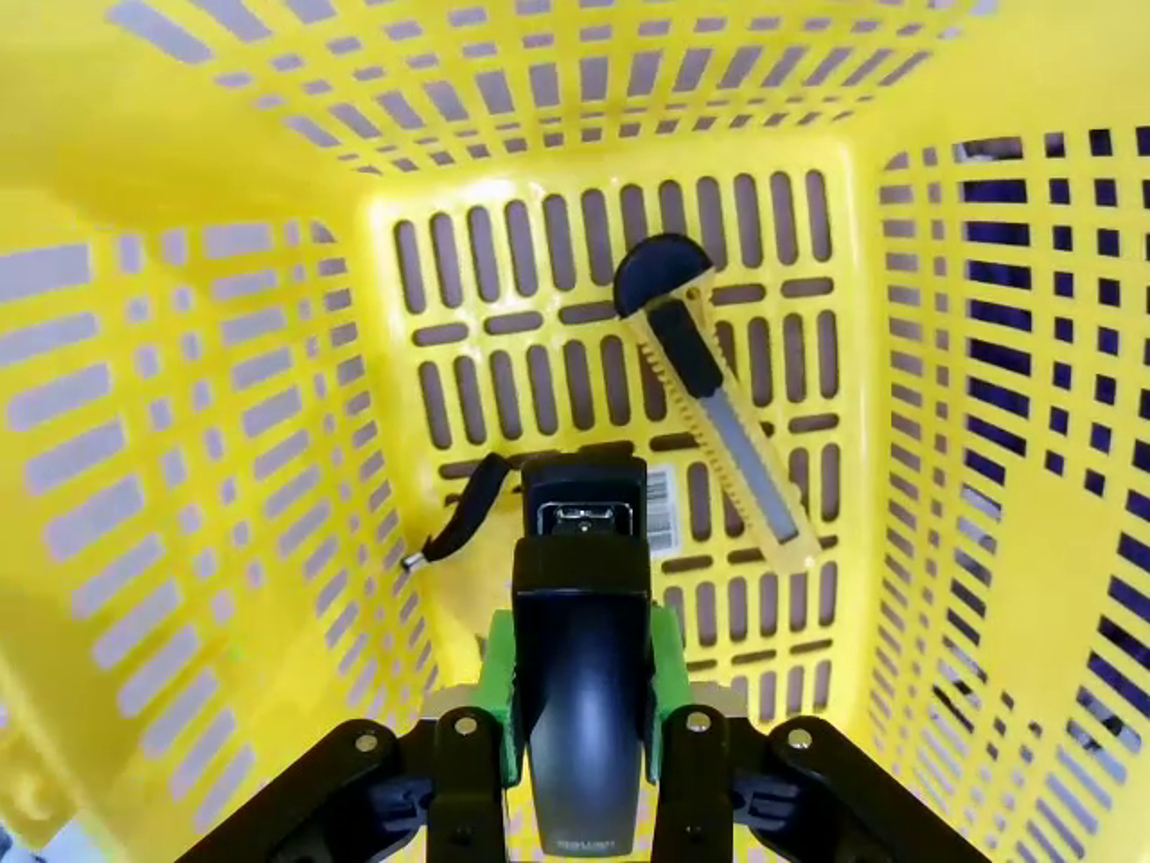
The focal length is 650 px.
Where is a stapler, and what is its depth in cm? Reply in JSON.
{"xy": [579, 637], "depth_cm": 11.7}
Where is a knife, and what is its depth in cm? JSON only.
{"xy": [719, 405], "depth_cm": 23.3}
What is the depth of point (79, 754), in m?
0.085
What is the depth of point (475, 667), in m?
0.281
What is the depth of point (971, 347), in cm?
17.3
